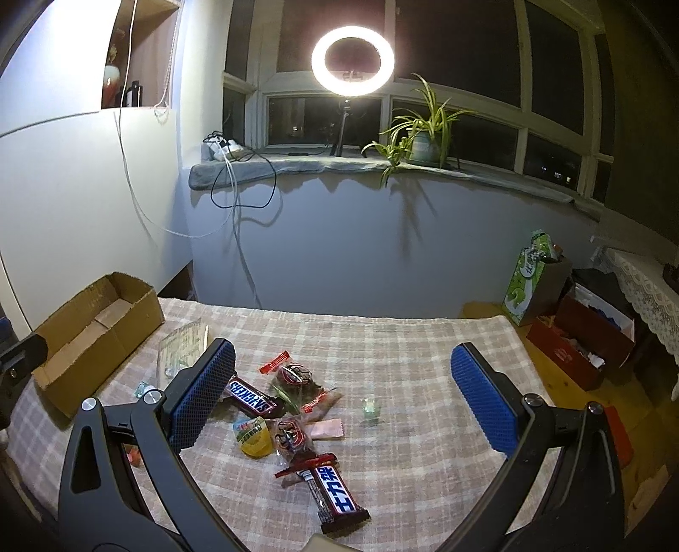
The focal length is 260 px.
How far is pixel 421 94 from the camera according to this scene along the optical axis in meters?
1.141

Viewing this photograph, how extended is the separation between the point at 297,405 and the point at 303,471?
0.241 ft

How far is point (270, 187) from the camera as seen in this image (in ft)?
2.289

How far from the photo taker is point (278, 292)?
847 millimetres

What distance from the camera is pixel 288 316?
1.298 feet

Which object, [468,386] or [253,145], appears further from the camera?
[253,145]

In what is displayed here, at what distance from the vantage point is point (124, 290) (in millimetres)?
369

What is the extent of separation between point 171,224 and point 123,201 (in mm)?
222

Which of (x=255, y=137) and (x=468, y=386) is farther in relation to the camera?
(x=255, y=137)

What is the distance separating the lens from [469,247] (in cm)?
75.3

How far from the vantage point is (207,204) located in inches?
28.45

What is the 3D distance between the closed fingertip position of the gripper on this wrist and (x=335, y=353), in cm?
21.8

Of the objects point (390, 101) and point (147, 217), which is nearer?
point (147, 217)

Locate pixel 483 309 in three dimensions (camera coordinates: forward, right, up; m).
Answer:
(0.822, 0.505, -0.150)

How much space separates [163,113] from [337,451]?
85.3 centimetres

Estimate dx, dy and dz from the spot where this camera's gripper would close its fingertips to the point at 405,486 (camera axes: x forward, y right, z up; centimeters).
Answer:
(4.2, 5.7, -16.5)

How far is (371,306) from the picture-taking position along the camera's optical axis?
859 millimetres

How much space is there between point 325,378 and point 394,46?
1.563 m

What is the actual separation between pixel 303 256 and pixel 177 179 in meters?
0.478

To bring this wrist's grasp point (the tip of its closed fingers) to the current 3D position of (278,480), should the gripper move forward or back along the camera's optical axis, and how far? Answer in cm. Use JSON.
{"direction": "forward", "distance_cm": 4.6}

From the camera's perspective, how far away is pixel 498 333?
1.182 ft

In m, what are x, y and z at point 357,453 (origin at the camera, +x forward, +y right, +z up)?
(0.209, 0.015, -0.182)

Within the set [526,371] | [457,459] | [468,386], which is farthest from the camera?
[526,371]

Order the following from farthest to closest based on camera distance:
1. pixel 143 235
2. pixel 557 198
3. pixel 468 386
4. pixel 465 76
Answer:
pixel 465 76 → pixel 557 198 → pixel 143 235 → pixel 468 386

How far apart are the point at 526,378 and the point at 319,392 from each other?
0.936 ft

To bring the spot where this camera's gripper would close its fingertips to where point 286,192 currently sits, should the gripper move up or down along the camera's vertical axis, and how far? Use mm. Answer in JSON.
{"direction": "up", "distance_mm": 247}

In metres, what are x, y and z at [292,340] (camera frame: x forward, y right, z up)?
(0.349, -0.068, -0.102)
